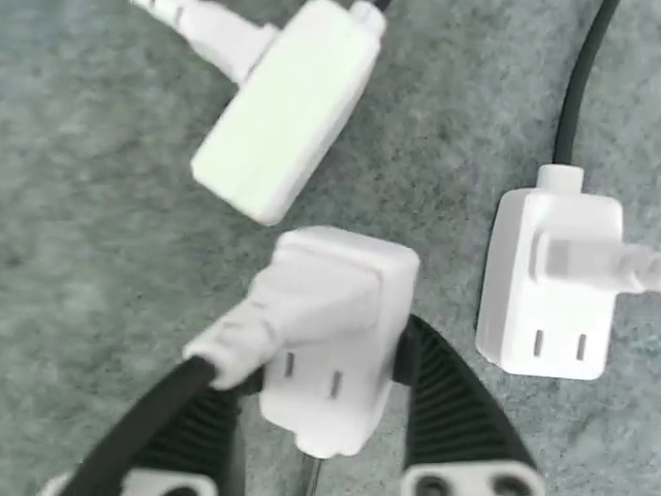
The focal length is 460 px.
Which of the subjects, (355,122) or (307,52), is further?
(355,122)

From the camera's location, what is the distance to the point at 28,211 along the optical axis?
0.128m

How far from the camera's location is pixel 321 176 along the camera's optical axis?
0.136 meters

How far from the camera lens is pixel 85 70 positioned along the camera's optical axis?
12.4 cm

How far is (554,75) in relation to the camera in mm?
139

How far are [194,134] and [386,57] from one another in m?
0.058

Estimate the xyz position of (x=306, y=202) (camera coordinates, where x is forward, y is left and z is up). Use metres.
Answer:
(0.136, 0.010, 0.014)

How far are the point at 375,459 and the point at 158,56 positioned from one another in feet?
0.455

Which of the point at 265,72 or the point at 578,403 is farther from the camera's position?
the point at 578,403

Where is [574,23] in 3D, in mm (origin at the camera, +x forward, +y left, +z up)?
(137, -69, 66)

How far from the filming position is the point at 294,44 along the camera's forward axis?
0.101 metres

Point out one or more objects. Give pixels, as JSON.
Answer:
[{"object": "white socket block", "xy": [356, 398]}]

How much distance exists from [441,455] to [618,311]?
0.103 m

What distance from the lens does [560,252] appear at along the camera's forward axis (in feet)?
0.398

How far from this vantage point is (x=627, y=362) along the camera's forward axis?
0.513ft

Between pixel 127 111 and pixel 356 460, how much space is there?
127 mm

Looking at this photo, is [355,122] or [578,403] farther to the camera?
[578,403]

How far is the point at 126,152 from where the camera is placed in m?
0.129
